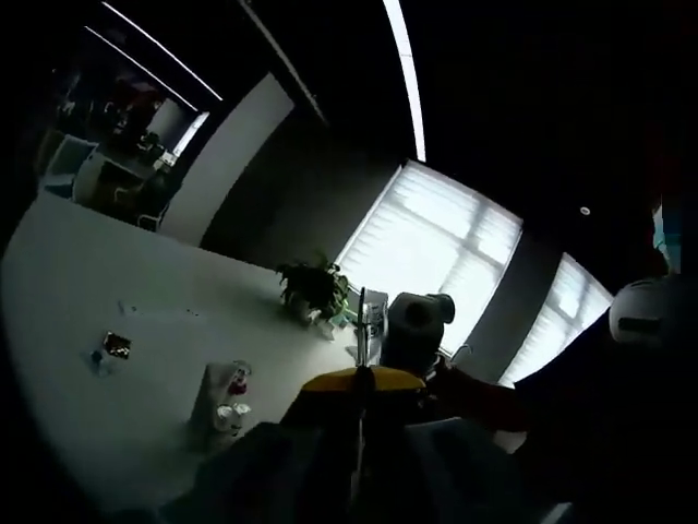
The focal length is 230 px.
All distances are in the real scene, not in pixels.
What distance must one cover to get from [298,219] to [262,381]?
8.690ft

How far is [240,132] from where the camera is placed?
7.605 ft

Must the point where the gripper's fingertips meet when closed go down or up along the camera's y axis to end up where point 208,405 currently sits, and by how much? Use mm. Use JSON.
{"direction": "down", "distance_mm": 171}

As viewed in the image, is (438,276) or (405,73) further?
(438,276)

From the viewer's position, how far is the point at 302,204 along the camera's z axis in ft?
9.859

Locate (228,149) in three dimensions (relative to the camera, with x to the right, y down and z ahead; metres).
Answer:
(-1.563, -1.416, 2.324)

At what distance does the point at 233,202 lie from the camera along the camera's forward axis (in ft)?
10.865

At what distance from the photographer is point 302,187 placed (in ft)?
10.045

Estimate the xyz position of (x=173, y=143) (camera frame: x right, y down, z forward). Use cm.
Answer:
(-455.1, -300.8, 391.2)

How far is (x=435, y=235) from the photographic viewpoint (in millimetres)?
2545

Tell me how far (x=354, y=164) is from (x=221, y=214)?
2297 mm

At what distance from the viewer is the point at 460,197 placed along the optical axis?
2.525 metres

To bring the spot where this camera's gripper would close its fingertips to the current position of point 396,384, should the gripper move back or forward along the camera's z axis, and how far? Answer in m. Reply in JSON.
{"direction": "back", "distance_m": 0.037}

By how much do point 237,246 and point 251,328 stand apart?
282.1cm

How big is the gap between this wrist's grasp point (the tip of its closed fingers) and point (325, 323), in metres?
1.115

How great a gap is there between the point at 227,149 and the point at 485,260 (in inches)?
133.23

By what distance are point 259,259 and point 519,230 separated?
11.226 feet

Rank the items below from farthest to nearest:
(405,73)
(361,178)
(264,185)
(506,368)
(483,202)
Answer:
(264,185), (361,178), (483,202), (506,368), (405,73)

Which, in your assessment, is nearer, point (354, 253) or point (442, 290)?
point (442, 290)

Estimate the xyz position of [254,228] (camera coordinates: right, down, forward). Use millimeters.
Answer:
(-1444, -491, 3134)

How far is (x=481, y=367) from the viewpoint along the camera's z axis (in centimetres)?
205.1

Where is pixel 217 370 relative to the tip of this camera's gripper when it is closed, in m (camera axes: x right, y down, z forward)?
(-0.189, 0.102, 0.133)

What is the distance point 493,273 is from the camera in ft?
7.417

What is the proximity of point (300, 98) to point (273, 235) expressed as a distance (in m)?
2.020

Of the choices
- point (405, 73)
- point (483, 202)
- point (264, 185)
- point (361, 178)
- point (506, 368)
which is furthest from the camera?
point (264, 185)

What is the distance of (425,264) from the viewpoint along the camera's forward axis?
2.525 m

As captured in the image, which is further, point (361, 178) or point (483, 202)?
point (361, 178)
